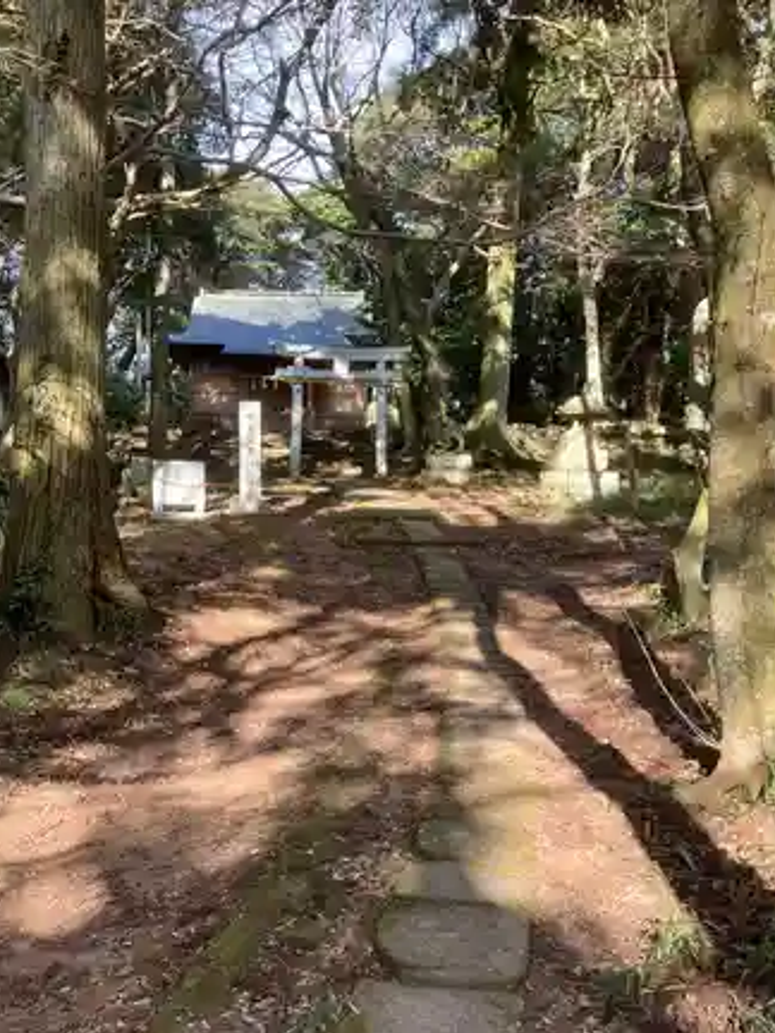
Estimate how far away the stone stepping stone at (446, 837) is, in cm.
457.0
